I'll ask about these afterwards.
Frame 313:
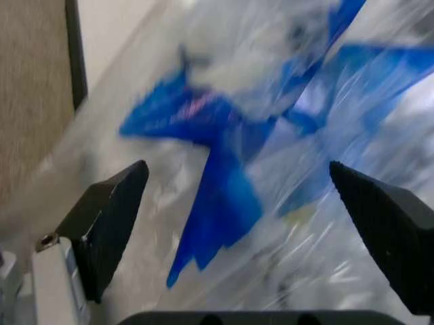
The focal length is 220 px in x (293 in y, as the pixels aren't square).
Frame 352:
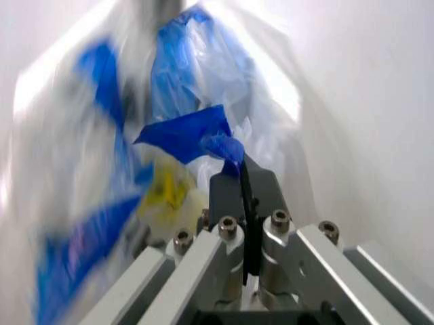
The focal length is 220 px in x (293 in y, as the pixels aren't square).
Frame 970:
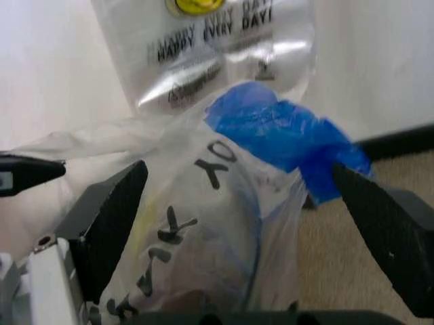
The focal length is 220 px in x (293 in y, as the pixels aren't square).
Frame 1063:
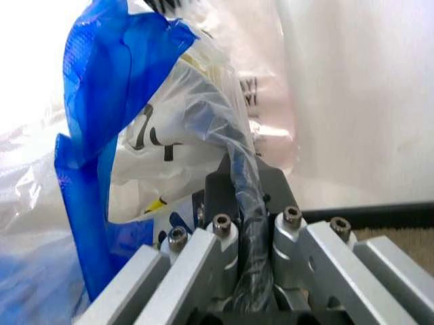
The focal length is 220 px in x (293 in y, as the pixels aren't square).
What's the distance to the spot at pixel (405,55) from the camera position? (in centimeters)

31.8 centimeters.

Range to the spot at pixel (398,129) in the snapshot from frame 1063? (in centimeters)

36.6 centimeters.

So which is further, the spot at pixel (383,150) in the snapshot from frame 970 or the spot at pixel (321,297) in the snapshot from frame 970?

The spot at pixel (383,150) in the snapshot from frame 970.

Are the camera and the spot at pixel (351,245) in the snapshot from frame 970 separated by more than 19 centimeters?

Yes.

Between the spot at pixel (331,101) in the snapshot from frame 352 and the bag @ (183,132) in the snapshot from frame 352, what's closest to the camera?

The bag @ (183,132) in the snapshot from frame 352.

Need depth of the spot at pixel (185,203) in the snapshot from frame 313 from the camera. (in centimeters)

27.0 centimeters.

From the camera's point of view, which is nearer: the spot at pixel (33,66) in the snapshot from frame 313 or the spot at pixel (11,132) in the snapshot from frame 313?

The spot at pixel (11,132) in the snapshot from frame 313.

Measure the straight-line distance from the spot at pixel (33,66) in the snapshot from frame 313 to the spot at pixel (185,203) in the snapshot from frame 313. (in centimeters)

45.9 centimeters.

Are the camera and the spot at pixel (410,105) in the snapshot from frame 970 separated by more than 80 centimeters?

No.

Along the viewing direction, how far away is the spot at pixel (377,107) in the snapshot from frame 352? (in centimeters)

22.2 centimeters.

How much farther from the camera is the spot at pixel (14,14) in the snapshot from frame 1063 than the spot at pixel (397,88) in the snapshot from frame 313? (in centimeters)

28.4 centimeters.

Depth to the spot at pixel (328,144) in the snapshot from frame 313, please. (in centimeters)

19.5 centimeters.

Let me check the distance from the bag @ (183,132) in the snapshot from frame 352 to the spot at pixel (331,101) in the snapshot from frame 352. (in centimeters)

17.4 centimeters.

